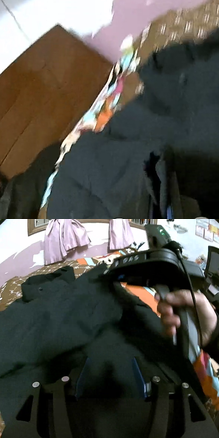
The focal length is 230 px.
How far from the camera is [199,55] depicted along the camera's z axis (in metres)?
0.344

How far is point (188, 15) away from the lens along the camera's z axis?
2.651ft

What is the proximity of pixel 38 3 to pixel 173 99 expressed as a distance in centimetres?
137.3

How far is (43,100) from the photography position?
46.44 inches

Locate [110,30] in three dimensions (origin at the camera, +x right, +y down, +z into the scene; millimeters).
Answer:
(-6, -476, 1344)

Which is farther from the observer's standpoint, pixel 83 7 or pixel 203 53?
pixel 83 7

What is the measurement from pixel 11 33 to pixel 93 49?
539 mm

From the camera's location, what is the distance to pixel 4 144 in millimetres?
1012

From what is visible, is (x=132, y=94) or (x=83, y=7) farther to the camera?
(x=83, y=7)

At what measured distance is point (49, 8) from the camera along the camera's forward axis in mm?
1421

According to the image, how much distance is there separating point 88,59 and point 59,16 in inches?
14.65

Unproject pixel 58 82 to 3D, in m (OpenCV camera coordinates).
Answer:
(-0.286, -0.151, 1.258)

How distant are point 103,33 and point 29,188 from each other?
39.51 inches

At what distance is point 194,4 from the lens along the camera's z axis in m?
0.975

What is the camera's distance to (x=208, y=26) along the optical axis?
2.209 feet

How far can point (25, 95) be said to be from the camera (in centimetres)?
114.0

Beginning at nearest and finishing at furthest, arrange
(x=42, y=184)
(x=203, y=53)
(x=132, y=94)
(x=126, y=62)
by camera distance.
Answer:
(x=203, y=53)
(x=132, y=94)
(x=42, y=184)
(x=126, y=62)

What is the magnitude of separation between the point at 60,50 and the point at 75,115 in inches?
15.72

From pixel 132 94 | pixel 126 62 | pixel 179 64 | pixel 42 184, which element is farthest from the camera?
pixel 126 62

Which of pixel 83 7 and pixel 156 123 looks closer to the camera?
pixel 156 123

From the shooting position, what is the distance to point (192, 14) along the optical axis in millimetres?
803

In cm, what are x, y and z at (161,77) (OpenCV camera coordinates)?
(8.9, -5.6, 39.1)

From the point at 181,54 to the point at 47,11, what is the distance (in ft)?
4.301
